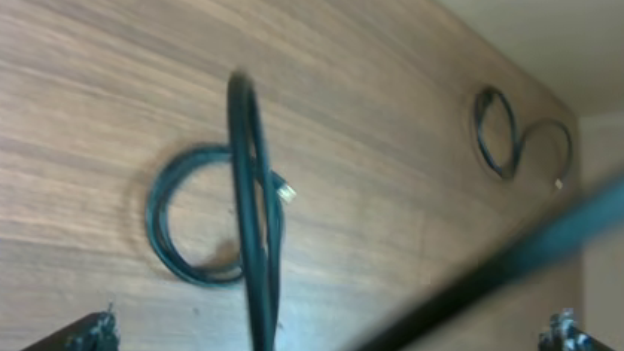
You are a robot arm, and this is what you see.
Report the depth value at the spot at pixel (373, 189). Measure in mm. 517 mm
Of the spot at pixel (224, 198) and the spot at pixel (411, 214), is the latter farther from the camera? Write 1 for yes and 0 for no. 1
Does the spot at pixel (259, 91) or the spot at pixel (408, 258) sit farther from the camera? The spot at pixel (408, 258)
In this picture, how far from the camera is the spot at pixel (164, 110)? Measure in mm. 378 mm
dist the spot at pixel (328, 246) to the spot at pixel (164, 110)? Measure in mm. 197 mm
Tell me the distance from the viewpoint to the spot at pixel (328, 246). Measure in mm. 467 mm
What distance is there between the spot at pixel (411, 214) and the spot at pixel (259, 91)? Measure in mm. 233 mm
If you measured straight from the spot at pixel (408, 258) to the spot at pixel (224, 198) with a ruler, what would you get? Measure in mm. 241 mm
